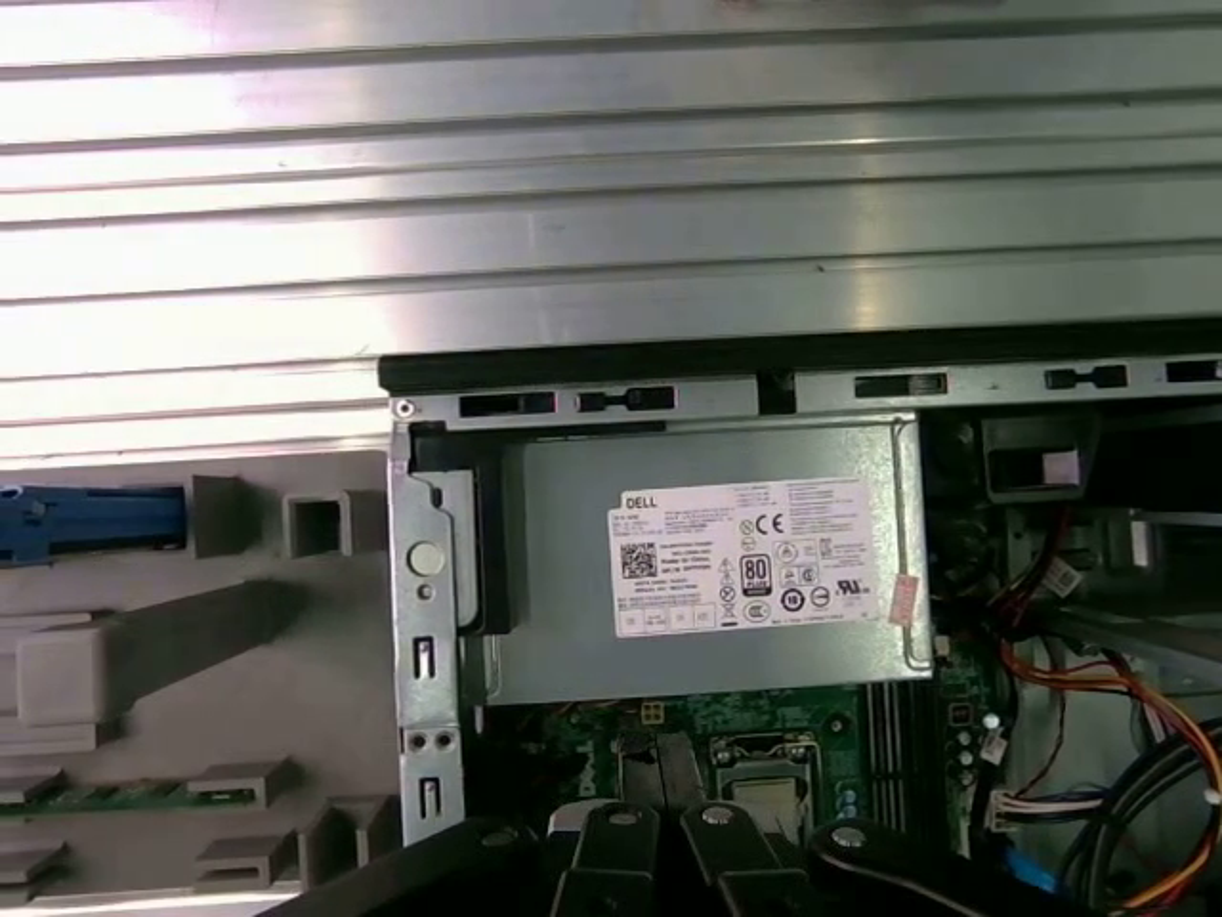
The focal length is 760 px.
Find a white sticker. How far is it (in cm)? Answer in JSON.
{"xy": [778, 553], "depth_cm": 22.1}
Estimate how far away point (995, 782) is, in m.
0.344
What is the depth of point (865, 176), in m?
0.388
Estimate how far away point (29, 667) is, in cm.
23.0
